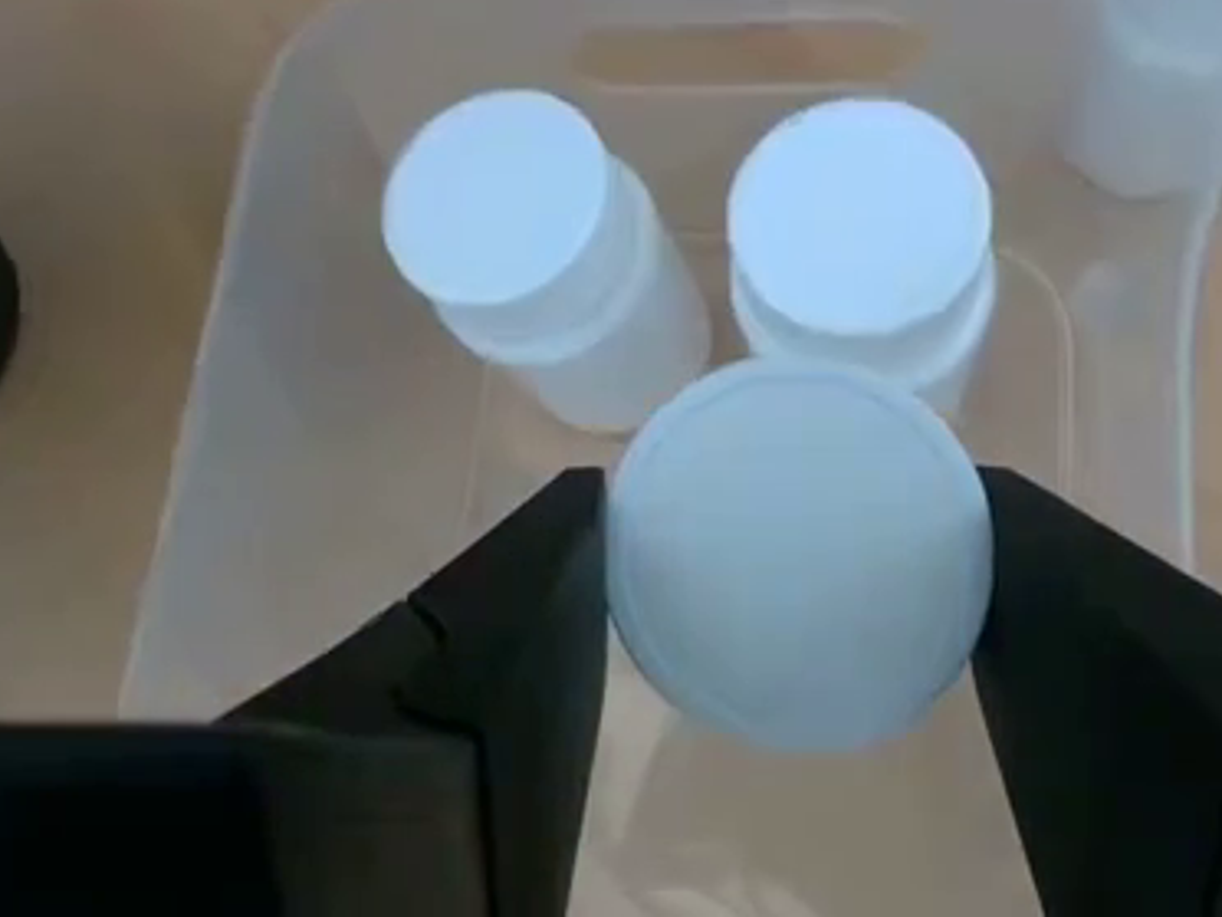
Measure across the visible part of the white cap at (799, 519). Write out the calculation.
Real size ≈ 3.4 cm
Edges: (799, 363), (799, 747)
Size in the image = 747 - 363 = 384 px
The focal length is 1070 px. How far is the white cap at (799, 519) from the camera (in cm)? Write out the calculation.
Distance from the camera = focal length · real size / size in the image = 1070 · 3.4 / 384 = 9.5 cm
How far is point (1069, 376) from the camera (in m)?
0.20
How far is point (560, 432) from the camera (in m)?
0.22
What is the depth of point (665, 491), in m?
0.10
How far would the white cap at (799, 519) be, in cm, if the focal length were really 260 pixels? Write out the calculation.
Distance from the camera = focal length · real size / size in the image = 260 · 3.4 / 384 = 2.3 cm
